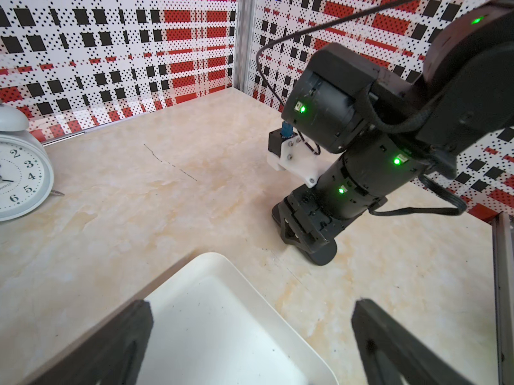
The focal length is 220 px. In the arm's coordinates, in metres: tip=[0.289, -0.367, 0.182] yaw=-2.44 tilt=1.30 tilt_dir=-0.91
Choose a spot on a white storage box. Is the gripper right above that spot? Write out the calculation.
White storage box: pixel (205, 264)
Spot straight below the gripper: (226, 383)
Error right in the image ~ -0.034 m
Error up in the image ~ 0.102 m
Image right, in the arm's axes = (cos(yaw), sin(yaw)) = (cos(-2.44), sin(-2.44)) = (-0.764, -0.645)
Image up, in the arm's axes = (-sin(yaw), cos(yaw)) = (0.645, -0.764)
Move = error right * image right + error up * image up = -0.034 * (-0.764, -0.645) + 0.102 * (0.645, -0.764) = (0.092, -0.056) m
New position = tip + move = (0.289, -0.367) + (0.092, -0.056) = (0.381, -0.423) m
Length of the move = sqrt(0.092**2 + (-0.056)**2) = 0.108 m
Lined up (within 0.02 m)? 0.108 >= 0.02, so no
